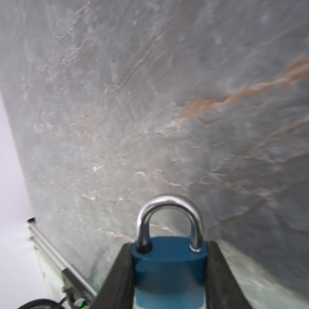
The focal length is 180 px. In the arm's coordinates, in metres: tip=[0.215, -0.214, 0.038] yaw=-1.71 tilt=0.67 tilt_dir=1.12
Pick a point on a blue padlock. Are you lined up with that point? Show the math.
Blue padlock: at (169, 263)
Going straight down, the gripper lands at: (163, 256)
Error right in the image ≈ 0.011 m
Error up in the image ≈ 0.011 m (measured parallel to the ground, though from here the point appears below the landing spot)
Image right, in the arm's axes = (cos(yaw), sin(yaw)) = (cos(-1.71), sin(-1.71)) = (-0.139, -0.990)
Image up, in the arm's axes = (-sin(yaw), cos(yaw)) = (0.990, -0.139)
Move = error right * image right + error up * image up = 0.011 * (-0.139, -0.990) + 0.011 * (0.990, -0.139) = (0.009, -0.012) m
Target = tip + move = (0.215, -0.214) + (0.009, -0.012) = (0.224, -0.226) m
Length of the move = sqrt(0.009^2 + (-0.012)^2) = 0.015 m
Lined up (within 0.02 m)? 0.015 < 0.02, so yes
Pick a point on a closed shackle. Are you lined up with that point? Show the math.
Closed shackle: at (169, 201)
Going straight down, the gripper lands at: (163, 256)
Error right in the image ≈ 0.005 m
Error up in the image ≈ 0.033 m
Image right, in the arm's axes = (cos(yaw), sin(yaw)) = (cos(-1.71), sin(-1.71)) = (-0.139, -0.990)
Image up, in the arm's axes = (-sin(yaw), cos(yaw)) = (0.990, -0.139)
Move = error right * image right + error up * image up = 0.005 * (-0.139, -0.990) + 0.033 * (0.990, -0.139) = (0.032, -0.010) m
Target = tip + move = (0.215, -0.214) + (0.032, -0.010) = (0.247, -0.224) m
Length of the move = sqrt(0.032^2 + (-0.010)^2) = 0.034 m
Lined up (within 0.02 m)? 0.034 >= 0.02, so no
